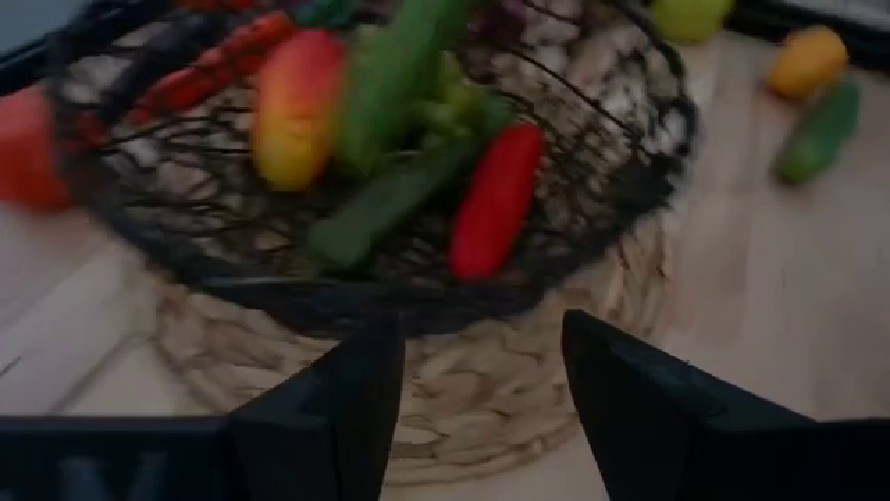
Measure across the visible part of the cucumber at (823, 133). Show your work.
Actual span: about 4.1 cm
Edge pixels: (801, 119), (842, 146)
Apparent span = sqrt((842 - 801)^2 + (146 - 119)^2) = 49 px
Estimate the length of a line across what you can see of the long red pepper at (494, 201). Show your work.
Actual span: about 3.9 cm
Edge pixels: (469, 190), (525, 214)
Apparent span = sqrt((525 - 469)^2 + (214 - 190)^2) = 61 px
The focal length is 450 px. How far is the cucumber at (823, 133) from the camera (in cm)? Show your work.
Depth = focal length * actual span / apparent span = 450 * 4.1 / 49 = 37.7 cm
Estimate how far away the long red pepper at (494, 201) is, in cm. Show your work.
Depth = focal length * actual span / apparent span = 450 * 3.9 / 61 = 28.8 cm
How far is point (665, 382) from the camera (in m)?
0.069
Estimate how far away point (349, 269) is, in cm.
24.6
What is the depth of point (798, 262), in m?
0.340
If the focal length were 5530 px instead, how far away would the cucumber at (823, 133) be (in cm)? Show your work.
Depth = focal length * actual span / apparent span = 5530 * 4.1 / 49 = 462.7 cm
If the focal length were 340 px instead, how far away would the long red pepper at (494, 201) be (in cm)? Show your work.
Depth = focal length * actual span / apparent span = 340 * 3.9 / 61 = 21.7 cm
